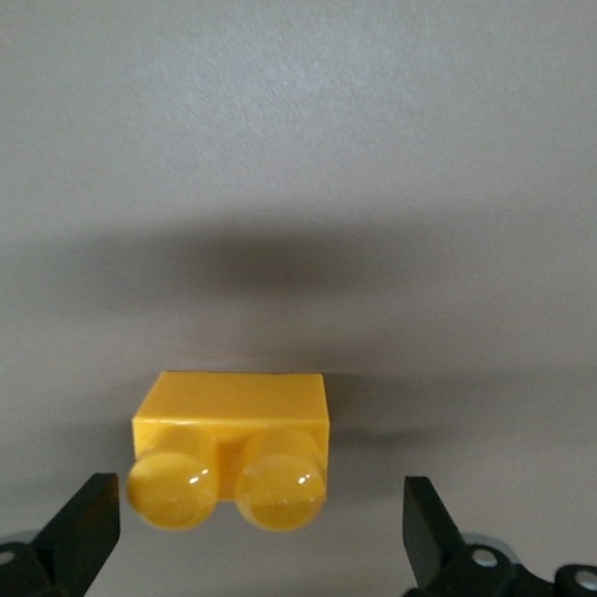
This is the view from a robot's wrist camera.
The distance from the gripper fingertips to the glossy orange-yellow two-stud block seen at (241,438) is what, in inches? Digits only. 0.9
